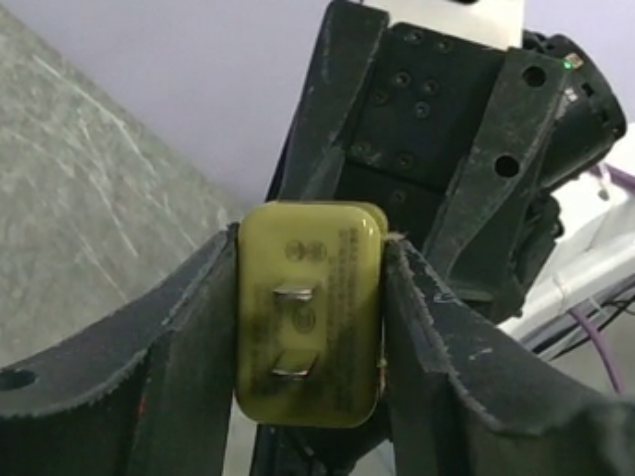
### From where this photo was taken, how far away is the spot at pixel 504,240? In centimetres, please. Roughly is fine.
22 cm.

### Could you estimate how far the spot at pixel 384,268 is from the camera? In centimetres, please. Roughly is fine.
The depth is 13 cm.

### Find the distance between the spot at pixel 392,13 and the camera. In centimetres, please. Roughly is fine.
Somewhere near 25 cm.

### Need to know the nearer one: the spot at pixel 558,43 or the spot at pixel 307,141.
That would be the spot at pixel 307,141.

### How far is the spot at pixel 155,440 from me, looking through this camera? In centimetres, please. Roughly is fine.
Estimated at 8 cm.

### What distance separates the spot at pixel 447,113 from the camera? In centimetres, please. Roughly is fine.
Looks like 23 cm.

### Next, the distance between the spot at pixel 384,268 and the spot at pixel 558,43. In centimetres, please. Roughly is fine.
~20 cm

